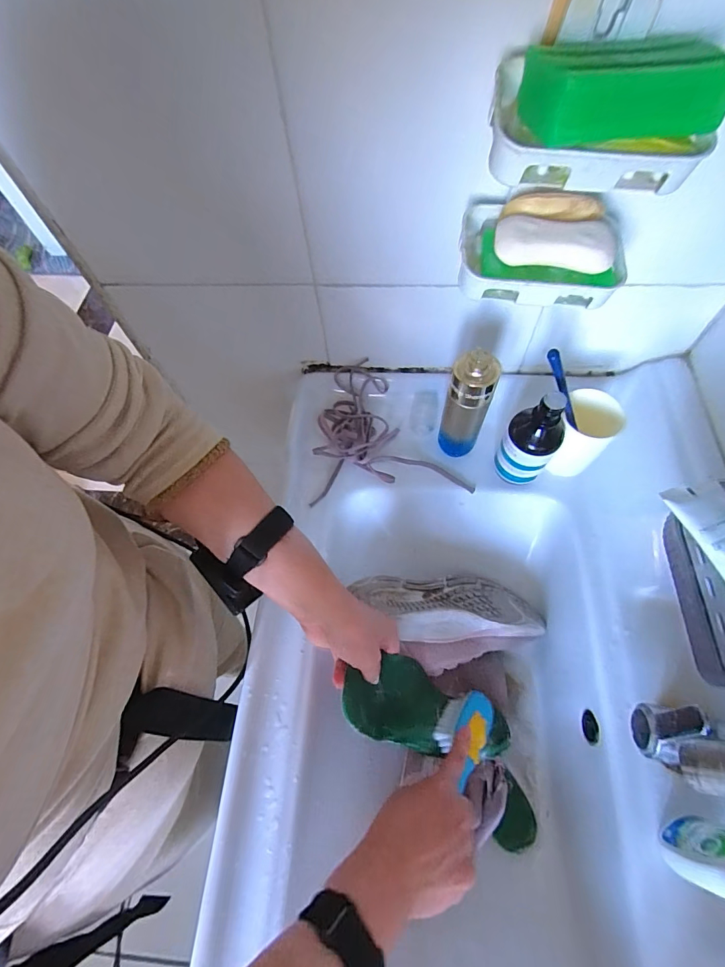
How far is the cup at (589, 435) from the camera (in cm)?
48.1
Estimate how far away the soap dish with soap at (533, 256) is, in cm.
33.4
